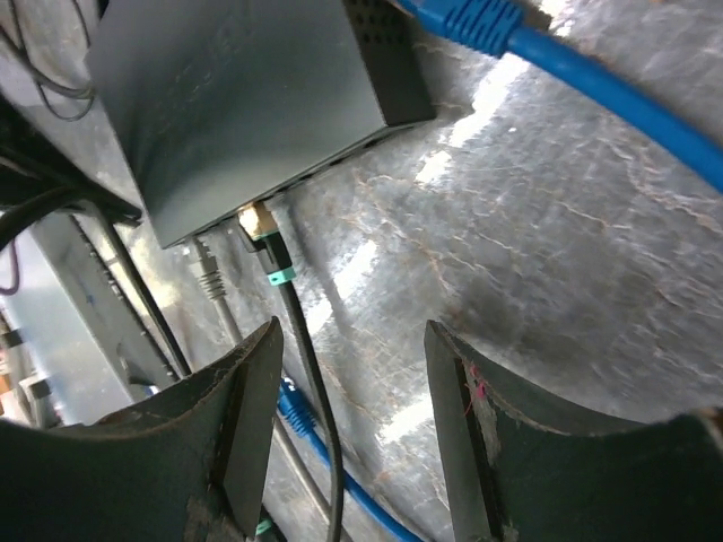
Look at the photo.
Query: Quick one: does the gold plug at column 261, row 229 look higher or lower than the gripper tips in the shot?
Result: The gold plug at column 261, row 229 is higher in the shot.
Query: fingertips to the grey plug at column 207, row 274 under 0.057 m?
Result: no
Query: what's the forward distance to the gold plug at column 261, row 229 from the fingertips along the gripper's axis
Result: 1.9 in in the pointing direction.
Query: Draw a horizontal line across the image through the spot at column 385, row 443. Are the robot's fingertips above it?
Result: Yes.
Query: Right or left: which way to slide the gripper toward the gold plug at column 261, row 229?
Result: Left.
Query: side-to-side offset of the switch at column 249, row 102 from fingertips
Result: For the switch at column 249, row 102: 1.4 in to the left.
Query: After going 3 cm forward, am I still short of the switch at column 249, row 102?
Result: yes
